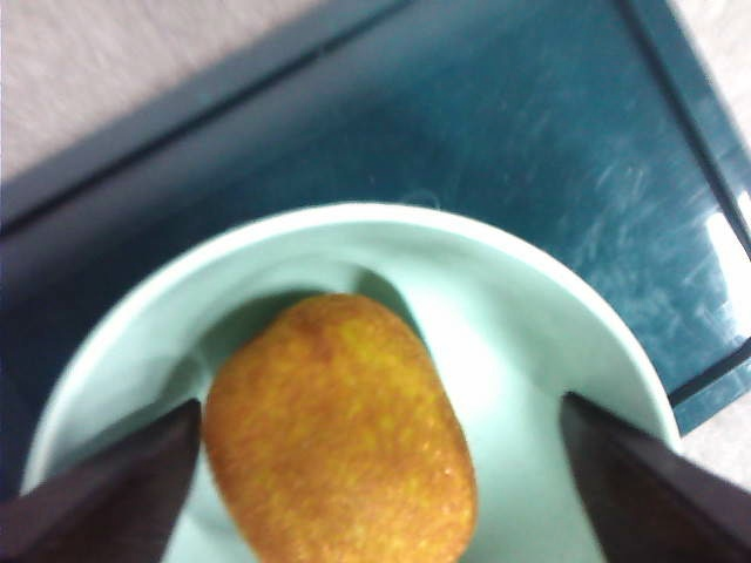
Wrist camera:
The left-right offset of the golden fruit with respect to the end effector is 1.0cm to the left.
